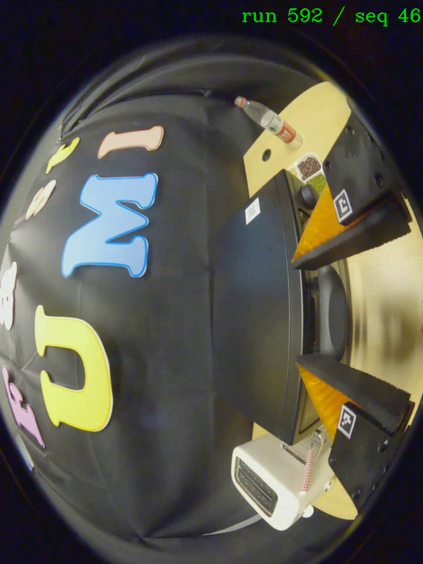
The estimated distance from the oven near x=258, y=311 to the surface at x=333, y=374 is 15.5 cm.
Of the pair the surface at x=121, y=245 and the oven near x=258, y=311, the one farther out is the surface at x=121, y=245.
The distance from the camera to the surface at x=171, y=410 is 37.0 cm.
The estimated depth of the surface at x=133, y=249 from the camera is 43.7 cm.
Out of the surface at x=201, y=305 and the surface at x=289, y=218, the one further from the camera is the surface at x=201, y=305.
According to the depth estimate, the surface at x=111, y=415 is 30.2 cm from the camera.
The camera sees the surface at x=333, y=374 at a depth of 8.0 cm.
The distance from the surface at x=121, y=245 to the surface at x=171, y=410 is 43.9 cm.
